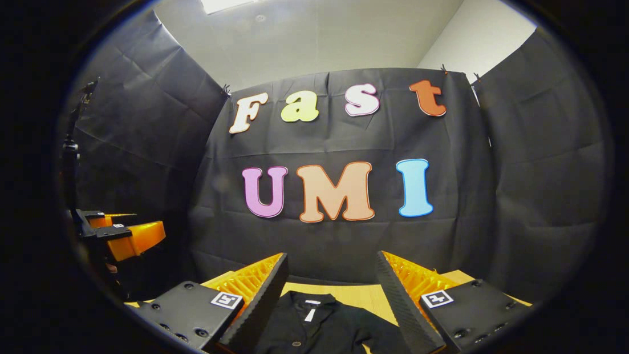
how far apart pixel (450, 128) and pixel (424, 252)
(in cm) Use a full sentence. The estimated distance from pixel (424, 252) to pixel (450, 128) is 70.8cm.
From the camera, how far is pixel (222, 137) in cm? Use a full sentence. The depth of pixel (222, 137) is 112.9cm.
What's nearer the camera in this picture, pixel (394, 236) or pixel (412, 76)? Use a full sentence. Between pixel (394, 236) and pixel (412, 76), the one more in the foreground is pixel (394, 236).
Depth-wise, which is further back, pixel (296, 293) or pixel (254, 204)? Use a full sentence. From the camera's viewpoint, the farther of pixel (296, 293) and pixel (254, 204) is pixel (254, 204).
how about pixel (424, 252), is it farther than 100cm from the camera
Yes or no? no
